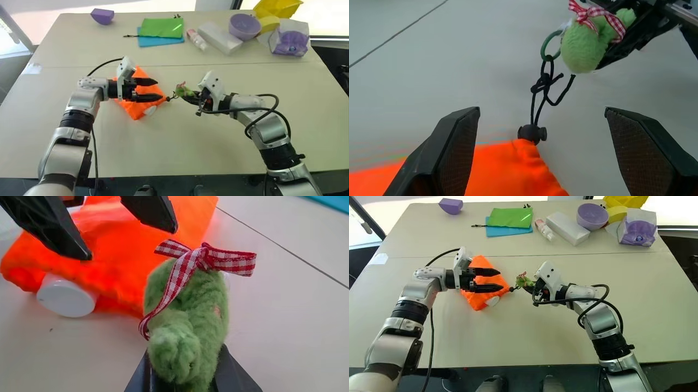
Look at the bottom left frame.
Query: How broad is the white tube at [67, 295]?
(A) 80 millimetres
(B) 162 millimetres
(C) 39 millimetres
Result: C
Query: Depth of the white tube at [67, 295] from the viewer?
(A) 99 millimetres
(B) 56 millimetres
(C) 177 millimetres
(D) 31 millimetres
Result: C
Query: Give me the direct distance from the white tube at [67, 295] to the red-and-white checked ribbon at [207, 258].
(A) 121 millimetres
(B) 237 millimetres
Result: A
